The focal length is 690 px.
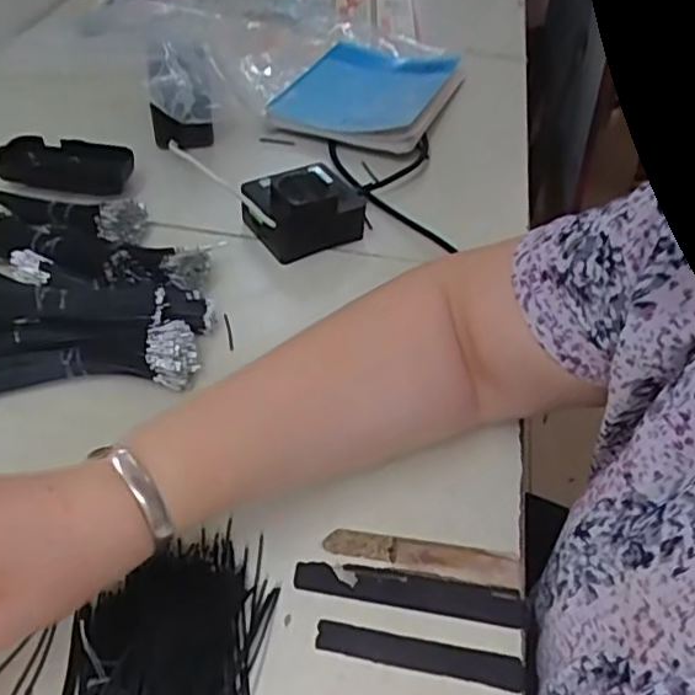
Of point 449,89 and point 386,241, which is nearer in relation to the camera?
point 386,241

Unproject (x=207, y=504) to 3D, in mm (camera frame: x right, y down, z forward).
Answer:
(-68, 77, 333)

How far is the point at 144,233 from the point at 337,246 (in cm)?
15.0

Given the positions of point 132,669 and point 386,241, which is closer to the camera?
point 132,669

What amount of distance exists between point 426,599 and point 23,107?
1.950ft

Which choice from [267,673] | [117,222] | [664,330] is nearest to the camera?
[664,330]

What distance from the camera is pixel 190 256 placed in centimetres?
48.4

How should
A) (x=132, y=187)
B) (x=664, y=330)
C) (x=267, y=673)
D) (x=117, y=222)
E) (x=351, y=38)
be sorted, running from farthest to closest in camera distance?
(x=351, y=38) → (x=132, y=187) → (x=117, y=222) → (x=267, y=673) → (x=664, y=330)

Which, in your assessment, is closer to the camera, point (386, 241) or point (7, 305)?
point (7, 305)

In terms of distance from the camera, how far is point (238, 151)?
0.65 m

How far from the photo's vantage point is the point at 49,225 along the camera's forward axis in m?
0.51

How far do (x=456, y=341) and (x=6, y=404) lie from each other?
276 millimetres

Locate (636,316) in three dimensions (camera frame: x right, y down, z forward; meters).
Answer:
(0.121, -0.013, 0.289)

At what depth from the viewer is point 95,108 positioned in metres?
0.74

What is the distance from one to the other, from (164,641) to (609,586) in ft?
0.65

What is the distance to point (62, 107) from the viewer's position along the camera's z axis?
0.69 meters

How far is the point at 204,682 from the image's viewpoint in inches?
11.73

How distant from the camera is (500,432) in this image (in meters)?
0.42

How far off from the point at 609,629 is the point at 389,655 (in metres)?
0.10

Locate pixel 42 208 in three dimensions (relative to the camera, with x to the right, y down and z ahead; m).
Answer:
(-0.240, -0.109, 0.538)

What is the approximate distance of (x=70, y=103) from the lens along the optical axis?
27.62 inches

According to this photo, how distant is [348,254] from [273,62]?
1.052ft

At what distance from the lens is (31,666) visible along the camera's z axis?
1.014 ft
